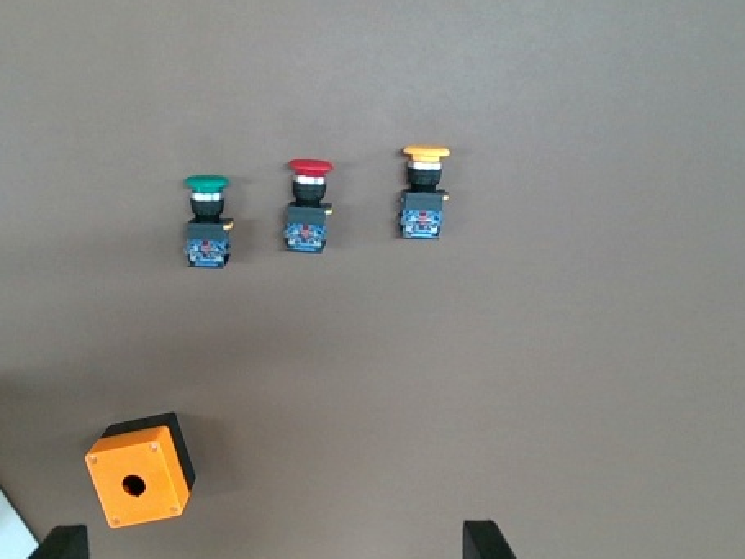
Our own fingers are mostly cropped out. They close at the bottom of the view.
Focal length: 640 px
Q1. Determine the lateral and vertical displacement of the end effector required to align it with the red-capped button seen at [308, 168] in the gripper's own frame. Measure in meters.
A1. right by 0.007 meters, up by 0.129 meters

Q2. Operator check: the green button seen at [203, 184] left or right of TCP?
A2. left

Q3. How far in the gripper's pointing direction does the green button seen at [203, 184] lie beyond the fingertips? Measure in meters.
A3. 0.391 meters

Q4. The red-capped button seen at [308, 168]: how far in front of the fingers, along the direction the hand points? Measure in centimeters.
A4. 38.6 centimeters

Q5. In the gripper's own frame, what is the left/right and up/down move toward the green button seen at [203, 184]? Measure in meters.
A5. left by 0.082 meters, up by 0.116 meters

